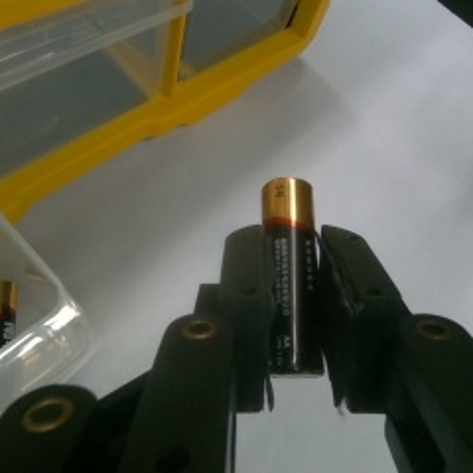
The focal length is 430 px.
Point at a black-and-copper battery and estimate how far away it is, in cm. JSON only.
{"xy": [294, 359], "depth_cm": 8.5}
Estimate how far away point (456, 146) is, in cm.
34.0
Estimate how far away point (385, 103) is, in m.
0.341
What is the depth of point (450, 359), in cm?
6.1
